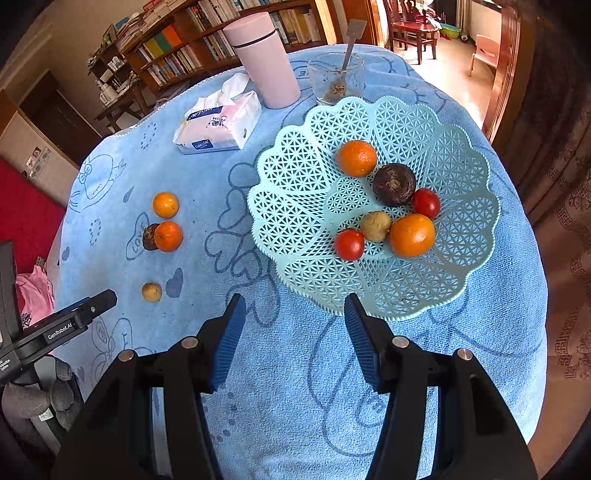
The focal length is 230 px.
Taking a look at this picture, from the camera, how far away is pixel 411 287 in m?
0.15

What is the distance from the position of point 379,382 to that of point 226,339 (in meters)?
0.06

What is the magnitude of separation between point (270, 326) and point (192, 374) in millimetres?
142

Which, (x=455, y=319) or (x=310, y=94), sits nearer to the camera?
(x=455, y=319)

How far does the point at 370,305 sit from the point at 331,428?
0.12 meters

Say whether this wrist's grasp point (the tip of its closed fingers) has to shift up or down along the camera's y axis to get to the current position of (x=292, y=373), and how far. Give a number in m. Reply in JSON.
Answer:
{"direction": "down", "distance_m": 0.080}

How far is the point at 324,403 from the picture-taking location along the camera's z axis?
159 mm

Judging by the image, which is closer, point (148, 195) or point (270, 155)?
point (270, 155)

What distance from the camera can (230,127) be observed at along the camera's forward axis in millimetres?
263

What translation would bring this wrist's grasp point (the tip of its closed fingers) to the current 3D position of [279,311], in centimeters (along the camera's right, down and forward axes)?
(-1.3, 2.6, 7.2)

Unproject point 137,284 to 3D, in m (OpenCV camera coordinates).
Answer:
(-0.224, 0.061, 0.269)

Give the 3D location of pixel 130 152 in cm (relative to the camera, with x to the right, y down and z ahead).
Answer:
(-39.7, -22.0, 41.9)

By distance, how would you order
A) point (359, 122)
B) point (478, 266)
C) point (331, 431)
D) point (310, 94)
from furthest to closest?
point (310, 94) → point (359, 122) → point (331, 431) → point (478, 266)

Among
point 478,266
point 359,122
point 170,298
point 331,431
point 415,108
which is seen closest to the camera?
point 478,266

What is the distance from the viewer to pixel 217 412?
0.17m

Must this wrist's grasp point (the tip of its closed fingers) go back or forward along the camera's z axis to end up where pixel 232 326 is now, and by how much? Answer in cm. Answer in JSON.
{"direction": "back", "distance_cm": 3.5}

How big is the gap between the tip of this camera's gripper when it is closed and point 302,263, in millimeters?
61

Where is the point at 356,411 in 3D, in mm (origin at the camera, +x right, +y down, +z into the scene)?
(54, 144, 147)

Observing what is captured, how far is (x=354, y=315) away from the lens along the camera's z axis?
0.10 meters

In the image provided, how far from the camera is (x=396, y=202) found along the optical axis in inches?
7.39

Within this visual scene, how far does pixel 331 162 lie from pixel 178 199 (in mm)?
219

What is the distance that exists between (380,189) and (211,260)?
192 millimetres

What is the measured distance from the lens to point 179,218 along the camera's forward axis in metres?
0.28

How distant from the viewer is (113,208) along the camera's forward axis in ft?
1.18

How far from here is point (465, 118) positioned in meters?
0.19

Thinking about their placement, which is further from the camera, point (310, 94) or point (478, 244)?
point (310, 94)

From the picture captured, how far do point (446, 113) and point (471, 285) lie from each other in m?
0.22
